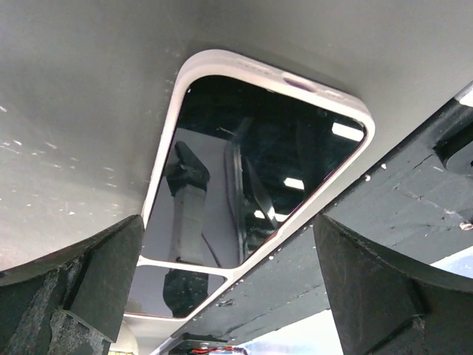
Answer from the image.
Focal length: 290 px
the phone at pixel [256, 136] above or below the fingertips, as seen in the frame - above
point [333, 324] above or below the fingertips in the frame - below
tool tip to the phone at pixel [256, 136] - 56 mm
